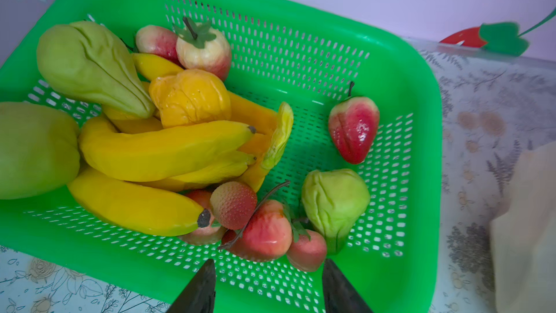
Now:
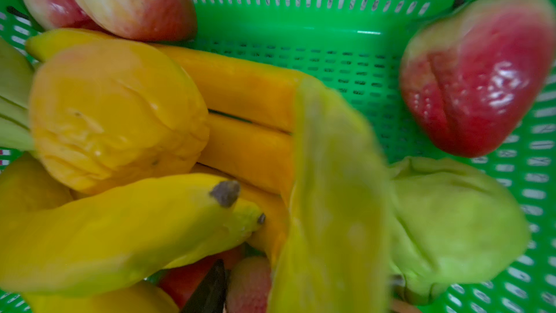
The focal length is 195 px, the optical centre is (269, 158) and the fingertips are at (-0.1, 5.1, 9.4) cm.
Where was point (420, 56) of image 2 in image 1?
[335, 114]
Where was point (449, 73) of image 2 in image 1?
[344, 121]
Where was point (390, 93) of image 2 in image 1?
[325, 134]
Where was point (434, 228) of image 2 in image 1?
[333, 188]
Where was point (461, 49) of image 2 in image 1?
[347, 113]
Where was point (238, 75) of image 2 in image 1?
[246, 106]
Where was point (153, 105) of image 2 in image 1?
[220, 98]
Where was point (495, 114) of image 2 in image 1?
[360, 140]
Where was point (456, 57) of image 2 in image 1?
[346, 115]
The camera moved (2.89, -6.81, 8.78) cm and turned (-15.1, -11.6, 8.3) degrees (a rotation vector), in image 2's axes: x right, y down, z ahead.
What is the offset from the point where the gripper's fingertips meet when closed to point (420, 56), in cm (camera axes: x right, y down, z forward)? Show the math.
Same point in image 1: (335, 114)
Lens distortion: small
With the camera's turn undone = (335, 114) rotated by (15.1, 11.6, -8.3) degrees = (381, 32)
Disparity in x = 381 − 420 = -39 px
Pixels from centre = 381 − 269 = 112 px
Depth = (focal length × move right − pixels from centre × move ahead) ÷ disparity = (195 × 2.89 − 112 × 8.78) ÷ (-39) = (563.55 − 983.36) ÷ (-39) = -419.81 ÷ (-39) = 10.8 cm
Right of the camera ≈ 8.4 cm
Down from the camera ≈ -5.2 cm
Offset = (right, down, depth) − fingertips = (8.4, -5.2, 10.8) − (-0.1, 5.1, 9.4) = (8.5, -10.3, 1.4) cm
Is that point where the fingertips would close? no
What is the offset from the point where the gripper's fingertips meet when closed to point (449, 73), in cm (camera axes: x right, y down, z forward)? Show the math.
Same point in image 1: (344, 121)
Lens distortion: small
With the camera's turn undone = (344, 121) rotated by (15.1, 11.6, -8.3) degrees = (393, 39)
Disparity in x = 393 − 449 = -56 px
Pixels from centre = 393 − 269 = 124 px
Depth = (focal length × move right − pixels from centre × move ahead) ÷ disparity = (195 × 2.89 − 124 × 8.78) ÷ (-56) = (563.55 − 1088.72) ÷ (-56) = -525.17 ÷ (-56) = 9.4 cm
Right of the camera ≈ 8.7 cm
Down from the camera ≈ -3.8 cm
Offset = (right, down, depth) − fingertips = (8.7, -3.8, 9.4) − (-0.1, 5.1, 9.4) = (8.8, -8.9, 0.0) cm
Is that point where the fingertips would close? no
